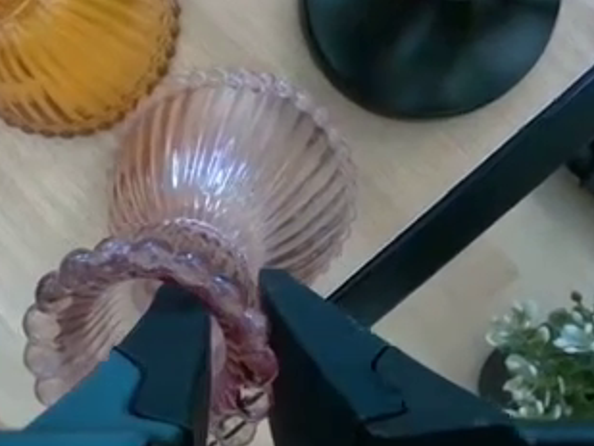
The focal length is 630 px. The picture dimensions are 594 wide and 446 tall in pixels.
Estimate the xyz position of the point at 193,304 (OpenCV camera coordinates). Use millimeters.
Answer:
(-15, 12, 90)

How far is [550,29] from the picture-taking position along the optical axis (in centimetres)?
17.4

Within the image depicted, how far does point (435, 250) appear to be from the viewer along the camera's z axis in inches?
6.30

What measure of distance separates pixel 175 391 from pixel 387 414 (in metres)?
0.021

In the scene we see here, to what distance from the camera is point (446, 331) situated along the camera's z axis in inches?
13.64

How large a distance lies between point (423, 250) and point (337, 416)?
93 millimetres

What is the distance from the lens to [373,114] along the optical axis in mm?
182

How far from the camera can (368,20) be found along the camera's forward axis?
0.164 m

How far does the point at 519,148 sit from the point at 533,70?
3.6 cm

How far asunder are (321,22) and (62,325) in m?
0.109

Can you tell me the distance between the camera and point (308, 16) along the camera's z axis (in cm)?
17.2

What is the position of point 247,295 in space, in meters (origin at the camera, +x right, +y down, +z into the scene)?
(-0.008, 0.011, 0.095)

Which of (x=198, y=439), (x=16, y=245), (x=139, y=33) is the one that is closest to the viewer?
(x=198, y=439)

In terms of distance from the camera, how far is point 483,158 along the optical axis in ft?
0.611

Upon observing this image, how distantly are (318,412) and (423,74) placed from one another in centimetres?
11.5

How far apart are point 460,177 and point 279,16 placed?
68 mm

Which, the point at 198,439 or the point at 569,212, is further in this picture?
the point at 569,212

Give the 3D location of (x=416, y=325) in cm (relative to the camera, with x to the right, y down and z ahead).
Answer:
(6.0, 5.3, 34.5)

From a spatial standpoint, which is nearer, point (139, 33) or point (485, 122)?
point (139, 33)

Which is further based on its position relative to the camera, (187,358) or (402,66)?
(402,66)

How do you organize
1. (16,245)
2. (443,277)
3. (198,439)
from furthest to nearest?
(443,277) → (16,245) → (198,439)

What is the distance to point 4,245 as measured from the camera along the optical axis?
177mm

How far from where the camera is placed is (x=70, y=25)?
14.0 centimetres
